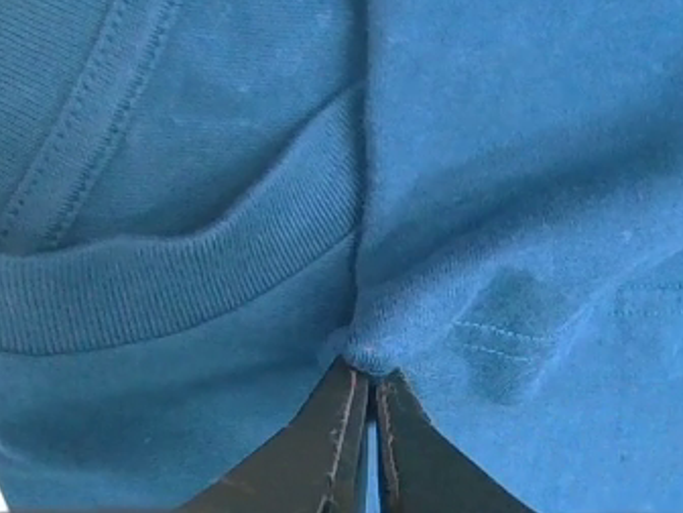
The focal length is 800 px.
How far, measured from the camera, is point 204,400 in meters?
0.151

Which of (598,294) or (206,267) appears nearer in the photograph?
(206,267)

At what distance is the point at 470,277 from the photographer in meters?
0.146

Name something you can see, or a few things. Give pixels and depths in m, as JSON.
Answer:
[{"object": "ribbed collar", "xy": [125, 283], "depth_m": 0.129}]

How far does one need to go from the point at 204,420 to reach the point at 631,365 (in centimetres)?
10.1

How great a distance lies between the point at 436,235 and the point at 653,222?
4.4cm

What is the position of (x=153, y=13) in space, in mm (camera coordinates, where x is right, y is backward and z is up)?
(-28, -122, 36)

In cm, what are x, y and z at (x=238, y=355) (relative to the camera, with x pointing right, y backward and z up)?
(-1.9, -14.9, -1.8)

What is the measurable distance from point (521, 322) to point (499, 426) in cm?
3.3

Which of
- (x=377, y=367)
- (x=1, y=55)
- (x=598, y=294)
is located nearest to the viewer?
(x=1, y=55)

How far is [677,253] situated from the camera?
0.576 ft

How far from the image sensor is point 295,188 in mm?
137

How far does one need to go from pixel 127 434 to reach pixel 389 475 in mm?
74

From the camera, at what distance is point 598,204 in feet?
0.497

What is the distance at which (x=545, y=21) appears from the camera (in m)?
0.144

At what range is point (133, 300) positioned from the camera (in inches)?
5.15

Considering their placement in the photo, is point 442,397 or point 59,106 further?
point 442,397

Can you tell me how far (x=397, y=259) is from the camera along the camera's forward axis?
148 mm
